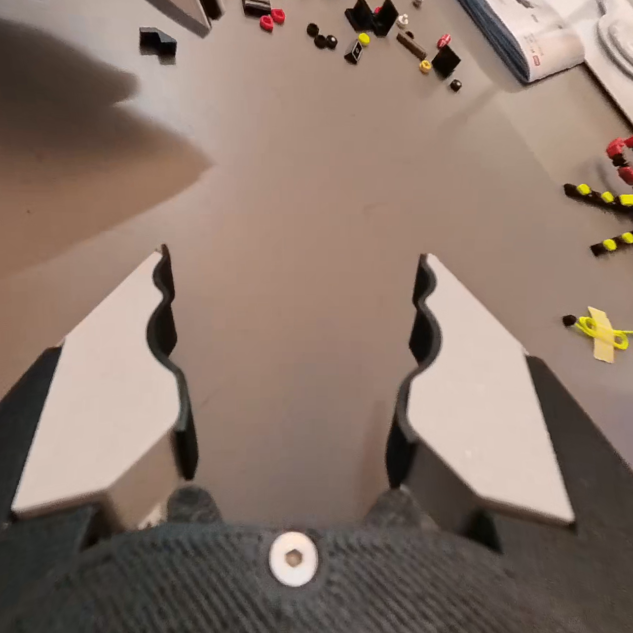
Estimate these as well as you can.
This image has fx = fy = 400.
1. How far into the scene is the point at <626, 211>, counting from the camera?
314 millimetres
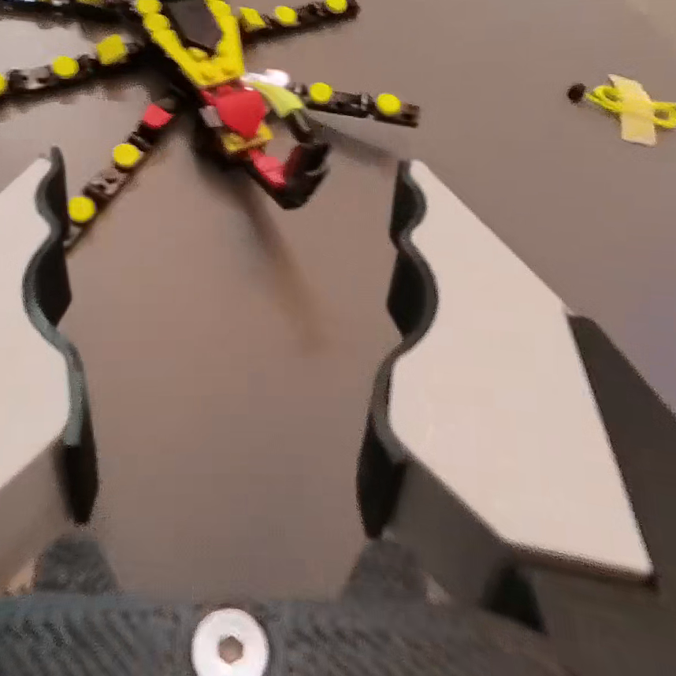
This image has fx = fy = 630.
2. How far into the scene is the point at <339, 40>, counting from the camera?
241 millimetres
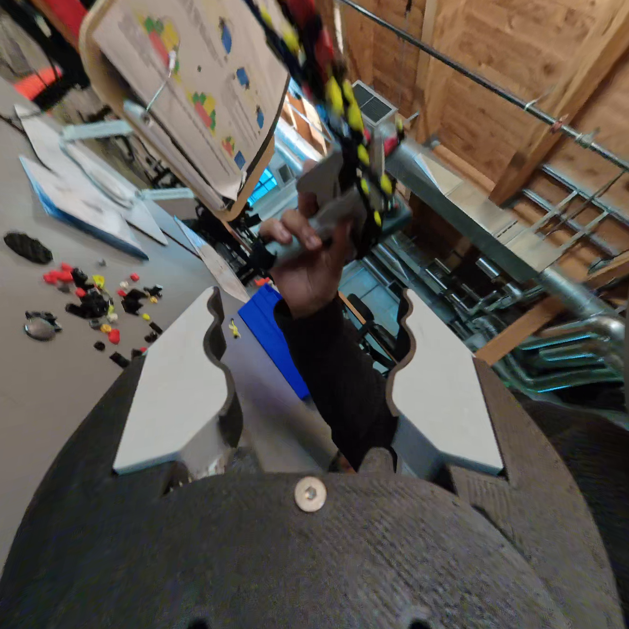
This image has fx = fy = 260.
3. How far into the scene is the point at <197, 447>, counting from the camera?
62 millimetres
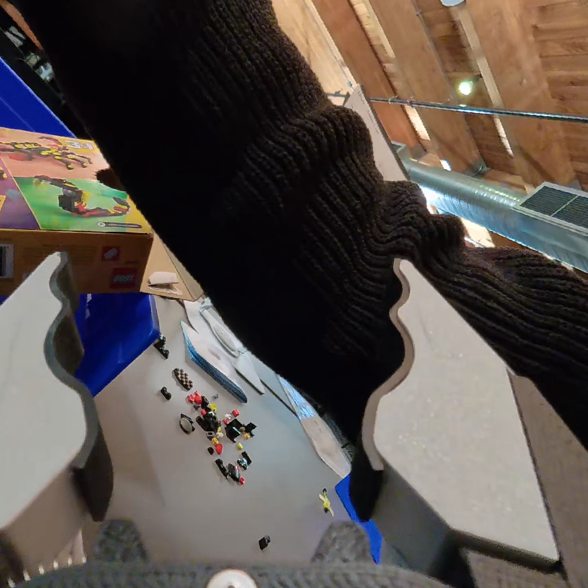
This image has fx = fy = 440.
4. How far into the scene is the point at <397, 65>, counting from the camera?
4808 millimetres
